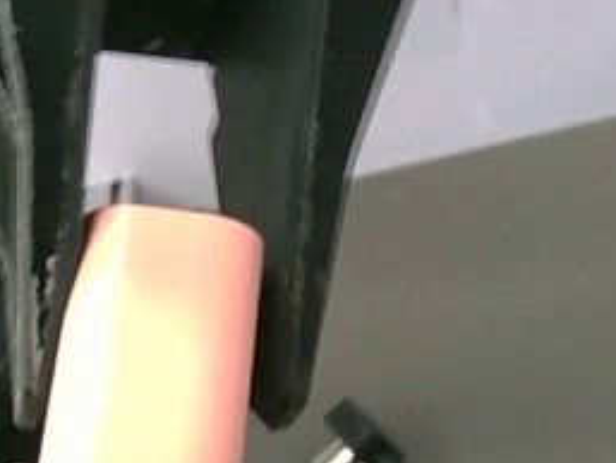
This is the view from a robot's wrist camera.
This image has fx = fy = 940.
| estimated depth of the spot at column 202, row 368 | 120 millimetres |
| farther object (the spot at column 370, row 380 | the spot at column 106, row 409) | the spot at column 370, row 380 |
| the spot at column 420, row 368 distance from lens | 528 millimetres |
| estimated depth of the spot at column 526, row 171 | 658 millimetres |
| shallower of the spot at column 133, row 183 and the spot at column 68, row 17 | the spot at column 68, row 17 |
| measured distance the spot at column 420, row 368 to the spot at column 68, row 17 | 428 millimetres |
